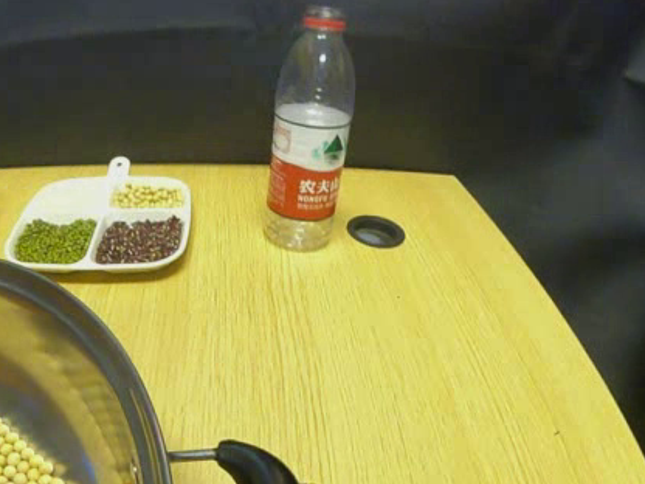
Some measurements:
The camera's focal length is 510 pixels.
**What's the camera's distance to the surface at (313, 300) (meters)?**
Estimated at 0.369 meters.

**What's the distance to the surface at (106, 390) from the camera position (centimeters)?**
The surface at (106, 390) sits about 14.3 centimeters away.

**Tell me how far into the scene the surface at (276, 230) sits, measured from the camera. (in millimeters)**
About 421 millimeters.

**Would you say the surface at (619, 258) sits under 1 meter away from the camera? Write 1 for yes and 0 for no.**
1

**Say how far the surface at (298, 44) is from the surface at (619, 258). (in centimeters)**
I'd say 52.1 centimeters.

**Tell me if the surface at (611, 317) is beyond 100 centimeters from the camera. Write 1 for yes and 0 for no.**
0

